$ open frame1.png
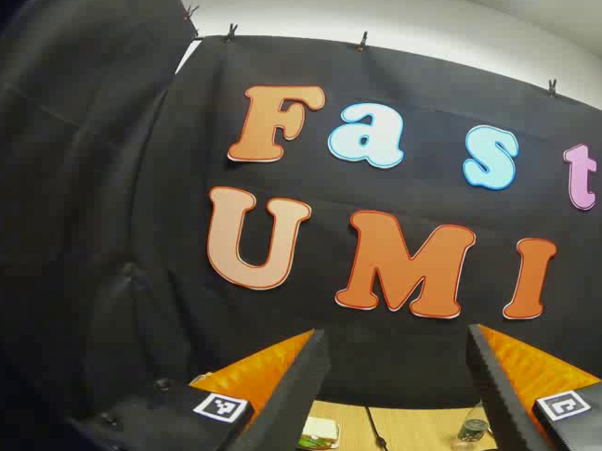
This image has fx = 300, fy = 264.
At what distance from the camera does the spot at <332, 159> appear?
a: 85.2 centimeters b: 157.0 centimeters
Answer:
a
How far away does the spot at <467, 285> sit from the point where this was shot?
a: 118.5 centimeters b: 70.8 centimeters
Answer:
b
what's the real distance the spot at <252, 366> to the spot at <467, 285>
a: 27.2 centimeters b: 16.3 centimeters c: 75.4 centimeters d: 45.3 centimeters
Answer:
c
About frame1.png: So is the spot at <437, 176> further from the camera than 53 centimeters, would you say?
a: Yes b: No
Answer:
a
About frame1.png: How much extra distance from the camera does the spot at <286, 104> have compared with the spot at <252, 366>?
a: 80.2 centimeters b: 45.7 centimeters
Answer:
a
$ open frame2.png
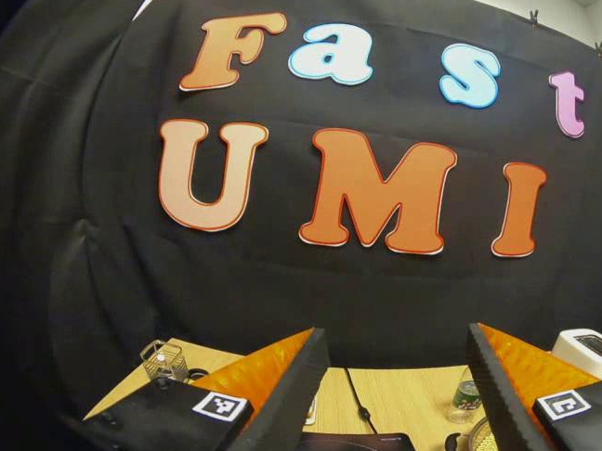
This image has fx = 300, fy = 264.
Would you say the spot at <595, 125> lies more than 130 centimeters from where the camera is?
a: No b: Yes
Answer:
a
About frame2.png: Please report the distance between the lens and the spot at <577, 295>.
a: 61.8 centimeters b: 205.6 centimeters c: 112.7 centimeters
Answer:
a
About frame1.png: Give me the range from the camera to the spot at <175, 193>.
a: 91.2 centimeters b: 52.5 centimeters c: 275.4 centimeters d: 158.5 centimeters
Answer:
a
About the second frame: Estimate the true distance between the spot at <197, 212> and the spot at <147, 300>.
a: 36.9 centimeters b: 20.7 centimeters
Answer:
a
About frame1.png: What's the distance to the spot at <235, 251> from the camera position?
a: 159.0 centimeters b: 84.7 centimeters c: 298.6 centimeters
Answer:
b
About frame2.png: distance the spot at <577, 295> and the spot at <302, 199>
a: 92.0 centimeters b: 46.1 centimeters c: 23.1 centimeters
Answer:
a
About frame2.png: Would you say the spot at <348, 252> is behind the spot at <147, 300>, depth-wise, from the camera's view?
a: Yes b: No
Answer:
b
